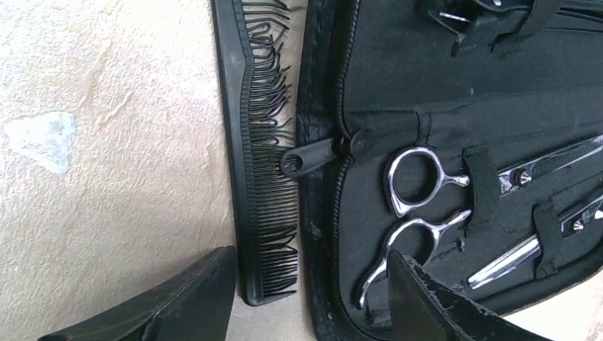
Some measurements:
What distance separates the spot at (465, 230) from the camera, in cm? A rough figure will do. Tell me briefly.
The spot at (465, 230) sits 18 centimeters from the camera.
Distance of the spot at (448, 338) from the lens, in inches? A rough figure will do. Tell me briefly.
The spot at (448, 338) has a depth from the camera of 3 inches.
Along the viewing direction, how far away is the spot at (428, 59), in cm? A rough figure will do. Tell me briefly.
The spot at (428, 59) appears at a camera distance of 15 centimeters.
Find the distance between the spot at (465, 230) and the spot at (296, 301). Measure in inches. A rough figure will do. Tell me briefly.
The estimated distance from the spot at (296, 301) to the spot at (465, 230) is 3 inches.
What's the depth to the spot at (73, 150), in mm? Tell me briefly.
Measured from the camera, the spot at (73, 150) is 127 millimeters away.
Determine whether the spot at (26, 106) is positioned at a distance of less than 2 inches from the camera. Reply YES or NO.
NO
